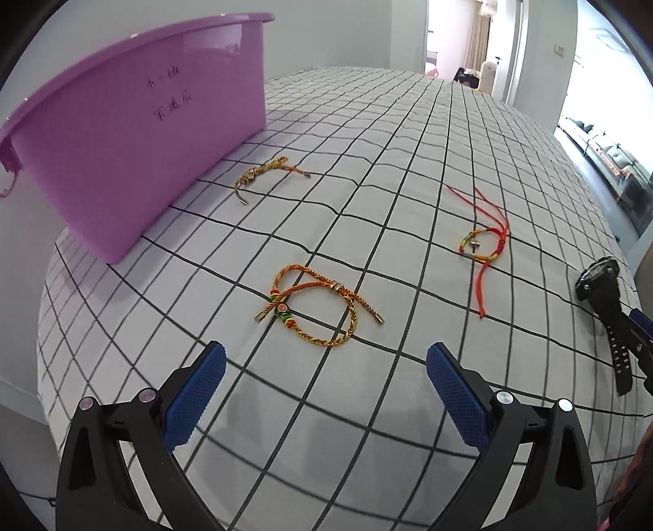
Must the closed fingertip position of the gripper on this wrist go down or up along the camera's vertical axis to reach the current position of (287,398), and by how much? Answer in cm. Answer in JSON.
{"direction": "down", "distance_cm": 3.3}

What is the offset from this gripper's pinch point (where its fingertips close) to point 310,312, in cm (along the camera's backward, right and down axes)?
(-2.2, -1.0, -1.1)

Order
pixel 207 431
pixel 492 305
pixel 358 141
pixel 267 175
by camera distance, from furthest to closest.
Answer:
pixel 358 141, pixel 267 175, pixel 492 305, pixel 207 431

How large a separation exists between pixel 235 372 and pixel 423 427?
0.11 metres

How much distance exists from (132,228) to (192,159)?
0.315 feet

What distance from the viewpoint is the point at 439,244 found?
0.18 meters

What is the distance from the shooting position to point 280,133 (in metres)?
0.31

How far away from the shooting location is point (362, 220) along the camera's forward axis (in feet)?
0.65

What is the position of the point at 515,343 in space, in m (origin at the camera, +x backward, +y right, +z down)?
(-0.131, 0.129, 0.048)

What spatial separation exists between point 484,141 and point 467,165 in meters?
0.14

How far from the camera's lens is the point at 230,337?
143 millimetres

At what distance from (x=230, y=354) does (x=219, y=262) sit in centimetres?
7.4

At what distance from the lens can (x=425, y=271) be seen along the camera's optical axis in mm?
168

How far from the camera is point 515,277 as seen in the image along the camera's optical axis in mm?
162

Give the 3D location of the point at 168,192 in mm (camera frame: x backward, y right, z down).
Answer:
(-212, -163, -83)

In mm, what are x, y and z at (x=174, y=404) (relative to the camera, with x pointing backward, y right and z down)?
(-62, -49, 42)

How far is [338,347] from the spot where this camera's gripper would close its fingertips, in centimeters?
1.3

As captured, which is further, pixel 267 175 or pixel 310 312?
pixel 267 175

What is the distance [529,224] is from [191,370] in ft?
1.00

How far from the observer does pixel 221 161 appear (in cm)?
27.1

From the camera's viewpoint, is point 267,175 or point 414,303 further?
point 267,175

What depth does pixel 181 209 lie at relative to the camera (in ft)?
0.72

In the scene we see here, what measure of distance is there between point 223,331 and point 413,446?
131mm

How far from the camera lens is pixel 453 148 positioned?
0.925 ft

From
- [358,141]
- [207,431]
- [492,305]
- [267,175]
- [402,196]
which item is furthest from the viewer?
[358,141]

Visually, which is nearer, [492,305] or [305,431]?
[305,431]

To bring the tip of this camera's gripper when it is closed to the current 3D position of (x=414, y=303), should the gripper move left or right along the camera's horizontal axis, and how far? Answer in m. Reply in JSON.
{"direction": "right", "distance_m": 0.056}
